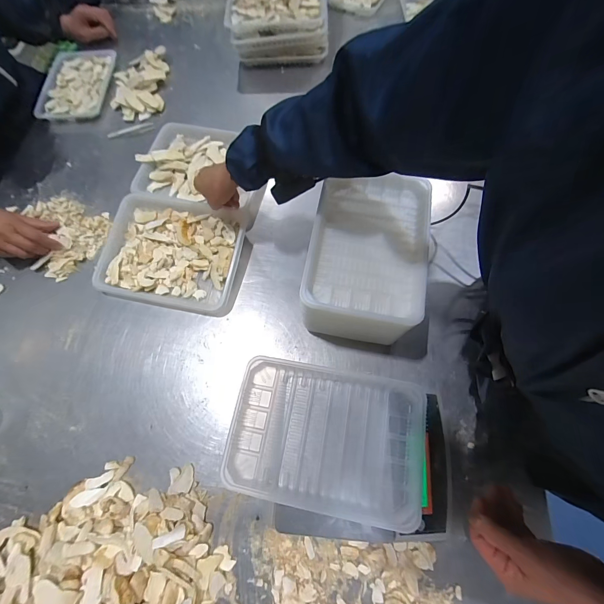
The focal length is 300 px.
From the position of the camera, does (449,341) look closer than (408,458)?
No

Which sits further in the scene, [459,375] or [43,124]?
[43,124]

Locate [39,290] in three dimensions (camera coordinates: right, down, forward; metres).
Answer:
(-0.496, -0.022, 0.566)

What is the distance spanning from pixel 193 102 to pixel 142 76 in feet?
0.402

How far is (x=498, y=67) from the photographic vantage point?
18.4 centimetres

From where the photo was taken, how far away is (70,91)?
29.05 inches

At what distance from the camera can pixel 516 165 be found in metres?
0.182

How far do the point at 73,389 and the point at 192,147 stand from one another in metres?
0.528

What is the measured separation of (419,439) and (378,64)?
0.402 m

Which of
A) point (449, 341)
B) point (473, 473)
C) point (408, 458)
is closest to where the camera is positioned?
point (408, 458)

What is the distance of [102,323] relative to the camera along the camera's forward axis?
1.794ft

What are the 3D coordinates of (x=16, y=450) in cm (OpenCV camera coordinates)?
(-45.0, 23.4, 47.3)

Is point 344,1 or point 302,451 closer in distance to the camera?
point 302,451

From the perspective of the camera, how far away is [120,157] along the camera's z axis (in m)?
0.679

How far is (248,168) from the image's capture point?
41.0 cm

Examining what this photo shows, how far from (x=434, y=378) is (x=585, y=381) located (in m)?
0.302

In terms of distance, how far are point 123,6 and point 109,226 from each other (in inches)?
28.71

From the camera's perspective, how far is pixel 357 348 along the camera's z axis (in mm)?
519

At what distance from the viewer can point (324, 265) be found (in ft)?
1.405

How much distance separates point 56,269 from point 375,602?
75.5 cm

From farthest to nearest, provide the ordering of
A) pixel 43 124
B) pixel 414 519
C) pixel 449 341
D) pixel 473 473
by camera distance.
pixel 43 124 → pixel 449 341 → pixel 473 473 → pixel 414 519

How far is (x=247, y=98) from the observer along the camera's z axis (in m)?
0.751

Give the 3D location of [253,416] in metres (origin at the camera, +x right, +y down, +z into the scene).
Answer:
(-0.064, 0.153, 0.399)
